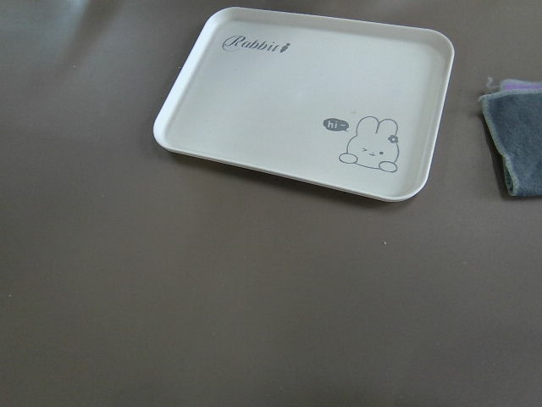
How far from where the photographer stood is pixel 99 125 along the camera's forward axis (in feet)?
1.597

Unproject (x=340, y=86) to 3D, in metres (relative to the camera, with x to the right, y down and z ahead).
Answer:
(0.078, -0.133, 0.451)

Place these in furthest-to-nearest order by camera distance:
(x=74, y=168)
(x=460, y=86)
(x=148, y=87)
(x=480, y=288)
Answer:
(x=148, y=87), (x=74, y=168), (x=460, y=86), (x=480, y=288)

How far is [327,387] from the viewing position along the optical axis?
33.0cm

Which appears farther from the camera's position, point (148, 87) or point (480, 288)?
point (148, 87)

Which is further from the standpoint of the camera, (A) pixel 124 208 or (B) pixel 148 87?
(B) pixel 148 87

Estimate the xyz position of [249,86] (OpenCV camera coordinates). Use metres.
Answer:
(-0.027, -0.139, 0.472)

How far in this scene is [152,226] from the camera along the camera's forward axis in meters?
0.417

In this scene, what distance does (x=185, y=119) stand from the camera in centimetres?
46.7

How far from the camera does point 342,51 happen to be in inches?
18.54

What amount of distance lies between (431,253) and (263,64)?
0.294 m

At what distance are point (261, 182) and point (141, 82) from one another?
223mm

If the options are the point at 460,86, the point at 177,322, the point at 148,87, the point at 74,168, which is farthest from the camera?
the point at 148,87

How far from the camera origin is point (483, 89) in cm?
42.1

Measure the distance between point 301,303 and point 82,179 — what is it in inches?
11.47

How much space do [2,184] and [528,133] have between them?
1.920 feet

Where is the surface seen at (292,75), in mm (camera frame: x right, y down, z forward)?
(25, -152, 469)

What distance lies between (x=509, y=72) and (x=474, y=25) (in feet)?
0.249

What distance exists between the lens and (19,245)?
43.4 cm

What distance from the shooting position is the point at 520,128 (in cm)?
38.6

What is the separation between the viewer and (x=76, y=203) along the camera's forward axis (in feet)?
1.457

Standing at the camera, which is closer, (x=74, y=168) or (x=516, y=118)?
(x=516, y=118)

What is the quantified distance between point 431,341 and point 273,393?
141mm
